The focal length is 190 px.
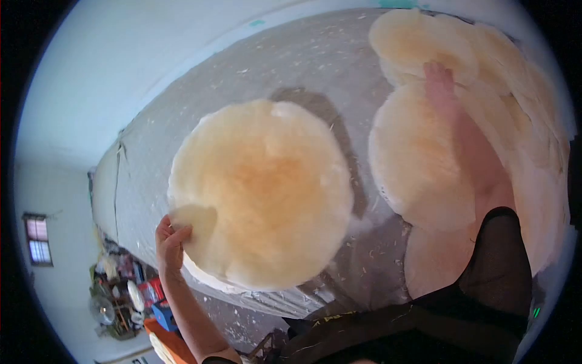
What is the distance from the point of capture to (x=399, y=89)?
1.194ft

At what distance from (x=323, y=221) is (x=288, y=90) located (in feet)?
1.191

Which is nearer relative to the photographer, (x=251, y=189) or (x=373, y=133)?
(x=251, y=189)

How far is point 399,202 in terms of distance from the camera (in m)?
0.361

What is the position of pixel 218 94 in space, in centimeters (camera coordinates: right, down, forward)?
(-28.2, -30.9, 56.4)

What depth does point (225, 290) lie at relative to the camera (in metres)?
0.480

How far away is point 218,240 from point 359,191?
1.009 ft

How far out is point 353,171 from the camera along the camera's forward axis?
1.327 ft

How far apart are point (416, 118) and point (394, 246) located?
0.296m

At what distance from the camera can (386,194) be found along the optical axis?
373mm

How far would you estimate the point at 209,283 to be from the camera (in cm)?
48.2

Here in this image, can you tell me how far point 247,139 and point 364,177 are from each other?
260 millimetres

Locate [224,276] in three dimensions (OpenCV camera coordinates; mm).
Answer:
(-127, 161, 271)

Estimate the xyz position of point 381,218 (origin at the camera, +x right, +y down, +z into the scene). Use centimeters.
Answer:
(18.3, 7.9, 37.5)

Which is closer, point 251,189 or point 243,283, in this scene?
point 243,283

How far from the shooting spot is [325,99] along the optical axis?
43.8 cm

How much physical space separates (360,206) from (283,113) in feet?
0.856

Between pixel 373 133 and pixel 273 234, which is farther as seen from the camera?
pixel 373 133

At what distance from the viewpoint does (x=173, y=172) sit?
12.56 inches

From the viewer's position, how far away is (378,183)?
1.246ft

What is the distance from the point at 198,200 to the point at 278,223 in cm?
15.9
